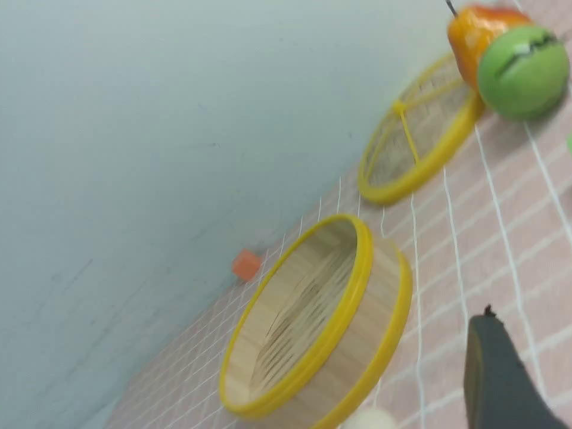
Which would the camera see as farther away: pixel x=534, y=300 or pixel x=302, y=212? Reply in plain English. Pixel x=302, y=212 lies farther out.
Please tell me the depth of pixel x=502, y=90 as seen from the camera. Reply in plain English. Its depth is about 17.5 inches.
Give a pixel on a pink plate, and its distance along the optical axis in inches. I can't answer that: there isn't a pink plate in the photo.
